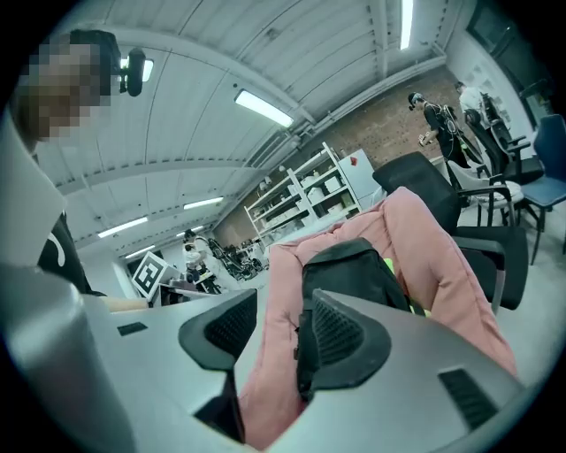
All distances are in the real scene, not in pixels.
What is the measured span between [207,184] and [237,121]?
2146 mm

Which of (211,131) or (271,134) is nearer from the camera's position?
(211,131)

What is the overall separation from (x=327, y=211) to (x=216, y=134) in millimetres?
3035

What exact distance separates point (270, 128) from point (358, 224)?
315.9 centimetres

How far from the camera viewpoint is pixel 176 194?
3009mm

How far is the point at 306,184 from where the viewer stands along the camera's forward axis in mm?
3040

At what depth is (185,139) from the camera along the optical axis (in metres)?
1.75

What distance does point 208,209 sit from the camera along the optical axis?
5002 mm

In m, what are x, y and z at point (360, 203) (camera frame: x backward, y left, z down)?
(-2.523, -1.571, -0.445)

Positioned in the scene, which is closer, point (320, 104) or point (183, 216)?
point (320, 104)

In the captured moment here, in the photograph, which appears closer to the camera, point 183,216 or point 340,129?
point 340,129

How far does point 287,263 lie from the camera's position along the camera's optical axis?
0.56 m

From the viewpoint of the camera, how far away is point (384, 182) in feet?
1.72

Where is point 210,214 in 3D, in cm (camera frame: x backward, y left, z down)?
(-530.3, 317.4, -47.0)

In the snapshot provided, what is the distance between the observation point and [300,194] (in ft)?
10.34

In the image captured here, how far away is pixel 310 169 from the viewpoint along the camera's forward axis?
10.311 ft

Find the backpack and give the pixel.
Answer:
(354, 264)

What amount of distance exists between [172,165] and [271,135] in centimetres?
209.9
